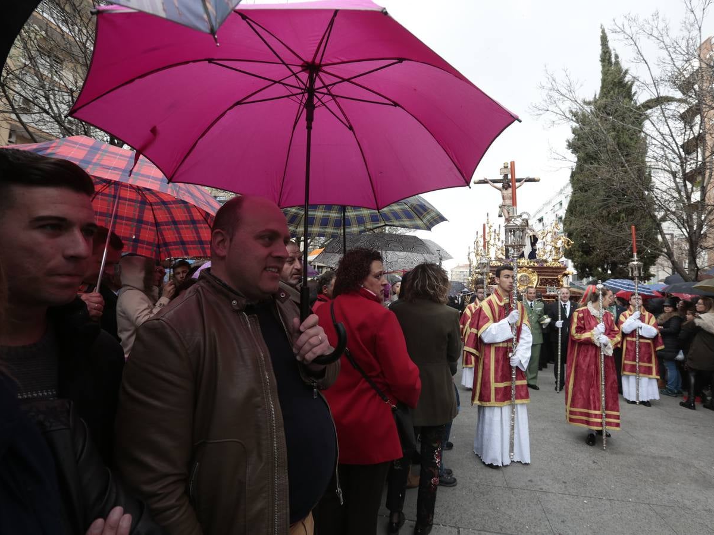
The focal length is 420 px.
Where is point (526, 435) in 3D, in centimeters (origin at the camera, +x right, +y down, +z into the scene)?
(215, 213, 518)

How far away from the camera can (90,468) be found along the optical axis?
1.05 meters

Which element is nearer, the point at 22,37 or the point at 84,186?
the point at 84,186

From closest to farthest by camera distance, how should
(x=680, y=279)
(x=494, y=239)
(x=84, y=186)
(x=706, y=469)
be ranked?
(x=84, y=186), (x=706, y=469), (x=680, y=279), (x=494, y=239)

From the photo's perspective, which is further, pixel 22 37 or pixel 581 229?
pixel 581 229

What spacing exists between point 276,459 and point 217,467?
0.19 m

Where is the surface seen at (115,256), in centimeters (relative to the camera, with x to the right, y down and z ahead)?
(-172, -8, 302)

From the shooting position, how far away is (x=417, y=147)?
8.77ft

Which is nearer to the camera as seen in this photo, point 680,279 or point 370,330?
point 370,330

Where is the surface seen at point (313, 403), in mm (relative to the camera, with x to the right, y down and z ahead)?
(-179, 572, 1747)

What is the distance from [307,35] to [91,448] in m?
1.69

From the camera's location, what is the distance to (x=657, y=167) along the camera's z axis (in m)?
12.1

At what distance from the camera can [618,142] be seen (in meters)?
18.0

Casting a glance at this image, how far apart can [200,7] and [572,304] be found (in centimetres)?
1314

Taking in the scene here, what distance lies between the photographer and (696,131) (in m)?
11.8

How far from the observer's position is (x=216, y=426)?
140cm

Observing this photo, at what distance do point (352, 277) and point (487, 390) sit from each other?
3.26m

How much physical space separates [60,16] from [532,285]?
46.4ft

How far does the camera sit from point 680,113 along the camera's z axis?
37.2ft

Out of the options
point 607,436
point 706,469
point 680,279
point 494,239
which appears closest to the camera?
point 706,469

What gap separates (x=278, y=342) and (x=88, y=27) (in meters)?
8.44

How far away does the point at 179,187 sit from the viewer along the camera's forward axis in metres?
3.07

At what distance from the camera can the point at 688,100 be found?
1071 centimetres
